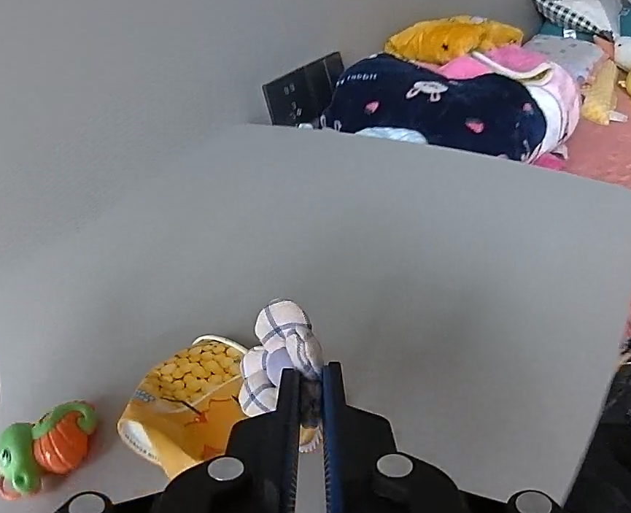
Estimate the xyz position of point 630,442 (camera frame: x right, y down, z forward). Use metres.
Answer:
(0.273, 0.158, 0.291)

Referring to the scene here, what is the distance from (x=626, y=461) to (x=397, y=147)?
37.3cm

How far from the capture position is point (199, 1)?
18.93 inches

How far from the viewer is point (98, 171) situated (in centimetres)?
45.5

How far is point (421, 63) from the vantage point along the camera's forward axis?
71.0cm

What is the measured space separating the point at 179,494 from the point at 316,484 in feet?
0.46

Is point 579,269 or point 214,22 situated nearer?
point 579,269

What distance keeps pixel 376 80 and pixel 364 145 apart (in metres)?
0.18

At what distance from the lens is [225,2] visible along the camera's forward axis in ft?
1.66

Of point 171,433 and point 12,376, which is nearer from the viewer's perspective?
point 171,433

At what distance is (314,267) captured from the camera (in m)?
0.32

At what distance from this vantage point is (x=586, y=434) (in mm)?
172

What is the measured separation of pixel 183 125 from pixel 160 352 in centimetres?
33.8

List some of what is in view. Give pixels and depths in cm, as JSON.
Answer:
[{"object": "yellow corn-printed snack bag", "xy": [182, 405], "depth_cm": 20.4}, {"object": "small checked cloth flower", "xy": [280, 354], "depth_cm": 12.8}]

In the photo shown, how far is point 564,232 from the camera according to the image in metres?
0.28

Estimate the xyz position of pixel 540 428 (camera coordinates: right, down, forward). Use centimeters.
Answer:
(10.7, 8.1, 18.3)

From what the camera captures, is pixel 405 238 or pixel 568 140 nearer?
pixel 405 238

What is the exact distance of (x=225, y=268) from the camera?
337 mm
